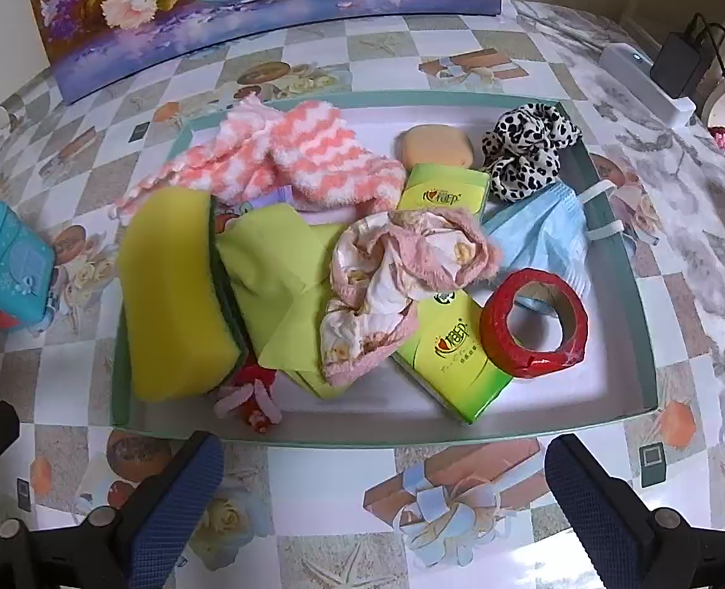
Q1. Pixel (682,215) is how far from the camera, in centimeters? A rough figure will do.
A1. 23 cm

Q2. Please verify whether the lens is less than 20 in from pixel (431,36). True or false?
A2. True

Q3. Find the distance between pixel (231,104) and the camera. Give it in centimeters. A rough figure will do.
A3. 31 cm

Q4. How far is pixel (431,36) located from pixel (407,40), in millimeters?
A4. 27 mm

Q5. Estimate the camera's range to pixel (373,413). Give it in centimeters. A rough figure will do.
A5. 19 cm

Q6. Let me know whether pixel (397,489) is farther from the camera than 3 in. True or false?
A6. True

